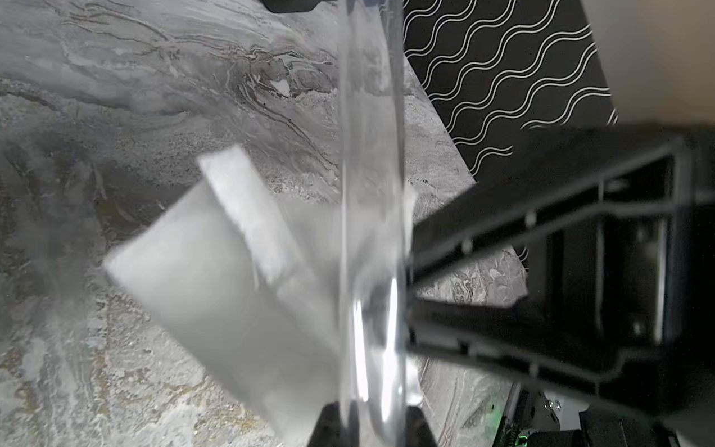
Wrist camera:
| camera depth of the spot at pixel (x=673, y=155) | 83 mm |
| the spot at pixel (x=270, y=51) observed depth | 370 mm |
| the spot at pixel (x=539, y=59) distance from viewpoint | 527 mm |
